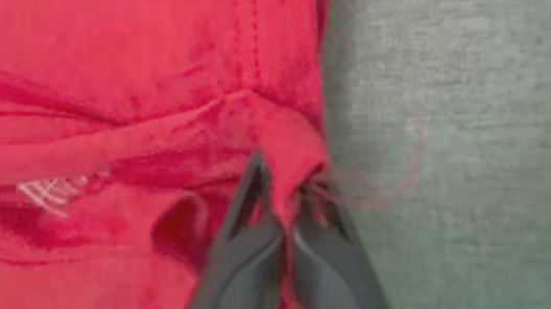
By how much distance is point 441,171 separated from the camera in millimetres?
105

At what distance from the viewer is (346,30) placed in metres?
0.110

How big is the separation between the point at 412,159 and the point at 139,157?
0.207 feet

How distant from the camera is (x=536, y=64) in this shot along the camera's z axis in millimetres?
98

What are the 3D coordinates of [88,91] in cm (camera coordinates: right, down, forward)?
(-4.6, -1.6, 12.8)

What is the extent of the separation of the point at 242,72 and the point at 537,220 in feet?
0.219

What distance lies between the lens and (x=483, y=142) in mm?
102

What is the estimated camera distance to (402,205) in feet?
0.352

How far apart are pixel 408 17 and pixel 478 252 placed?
5.0 centimetres

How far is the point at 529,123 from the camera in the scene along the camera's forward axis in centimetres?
9.9

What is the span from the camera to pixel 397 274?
108mm

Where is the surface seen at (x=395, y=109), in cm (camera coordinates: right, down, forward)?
(2.5, -1.0, 10.7)

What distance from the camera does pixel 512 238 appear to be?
0.330 ft

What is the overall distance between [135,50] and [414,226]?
75mm

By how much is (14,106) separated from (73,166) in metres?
0.029

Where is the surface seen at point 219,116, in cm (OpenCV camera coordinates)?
(-1.2, -0.8, 11.2)

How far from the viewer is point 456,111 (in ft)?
0.339
